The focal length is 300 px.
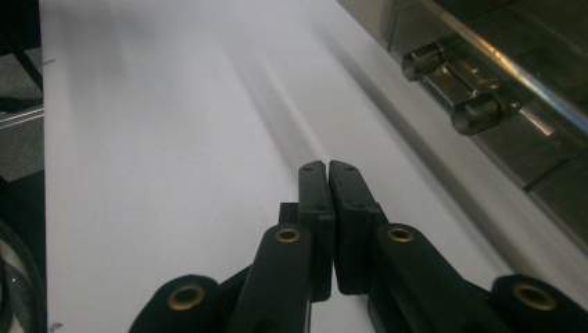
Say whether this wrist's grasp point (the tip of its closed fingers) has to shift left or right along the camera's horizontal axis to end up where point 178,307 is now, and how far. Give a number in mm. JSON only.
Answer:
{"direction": "left", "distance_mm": 29}

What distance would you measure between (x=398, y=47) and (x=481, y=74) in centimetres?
3.9

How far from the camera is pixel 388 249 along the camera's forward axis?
64mm

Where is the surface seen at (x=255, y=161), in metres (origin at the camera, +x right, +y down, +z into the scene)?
(-0.022, -0.003, 0.180)

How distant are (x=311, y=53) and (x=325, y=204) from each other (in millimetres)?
178

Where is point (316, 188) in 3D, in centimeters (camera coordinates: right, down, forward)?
(0.7, 0.6, 8.7)

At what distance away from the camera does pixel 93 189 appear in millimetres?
173

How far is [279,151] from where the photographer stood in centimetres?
18.3

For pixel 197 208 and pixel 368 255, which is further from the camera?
pixel 197 208

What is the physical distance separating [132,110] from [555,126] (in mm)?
219

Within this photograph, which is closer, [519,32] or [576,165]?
[576,165]

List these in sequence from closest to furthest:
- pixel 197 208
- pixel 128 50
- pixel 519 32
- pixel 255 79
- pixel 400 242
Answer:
pixel 400 242, pixel 519 32, pixel 197 208, pixel 255 79, pixel 128 50

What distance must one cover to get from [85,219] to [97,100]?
9.1cm

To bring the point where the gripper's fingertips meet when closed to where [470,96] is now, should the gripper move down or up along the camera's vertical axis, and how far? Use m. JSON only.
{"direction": "up", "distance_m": 0.027}

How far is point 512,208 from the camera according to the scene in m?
0.159

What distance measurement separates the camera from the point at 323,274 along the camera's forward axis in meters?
0.074

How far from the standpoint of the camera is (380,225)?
0.073m

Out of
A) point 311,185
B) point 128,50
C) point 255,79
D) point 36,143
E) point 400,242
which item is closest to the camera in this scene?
point 400,242

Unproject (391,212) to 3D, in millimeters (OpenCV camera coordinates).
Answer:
(52, 25, 160)

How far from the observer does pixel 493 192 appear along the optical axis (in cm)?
16.4

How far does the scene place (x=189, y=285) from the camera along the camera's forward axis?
0.191ft

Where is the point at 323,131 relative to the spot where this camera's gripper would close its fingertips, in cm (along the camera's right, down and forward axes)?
(1.0, -2.9, 7.7)

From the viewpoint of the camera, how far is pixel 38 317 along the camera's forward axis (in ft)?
0.562

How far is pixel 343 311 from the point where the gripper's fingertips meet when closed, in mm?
65

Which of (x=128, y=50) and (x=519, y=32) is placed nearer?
(x=519, y=32)

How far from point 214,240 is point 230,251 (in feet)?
0.036

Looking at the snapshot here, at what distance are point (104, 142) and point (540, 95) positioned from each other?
21.5cm
